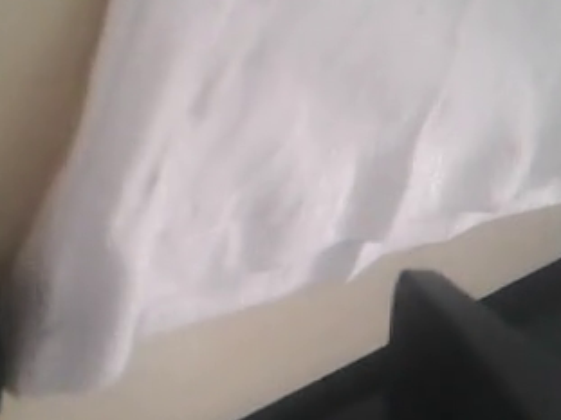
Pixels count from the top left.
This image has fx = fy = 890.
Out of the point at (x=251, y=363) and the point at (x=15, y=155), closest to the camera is the point at (x=15, y=155).
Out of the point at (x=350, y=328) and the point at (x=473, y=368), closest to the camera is the point at (x=473, y=368).
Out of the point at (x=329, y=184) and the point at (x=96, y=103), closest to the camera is the point at (x=96, y=103).
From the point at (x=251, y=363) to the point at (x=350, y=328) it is 4.7 cm.
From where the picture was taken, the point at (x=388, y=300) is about 26.6 cm away.
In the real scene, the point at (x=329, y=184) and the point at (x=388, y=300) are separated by 8.9 cm, point to point.
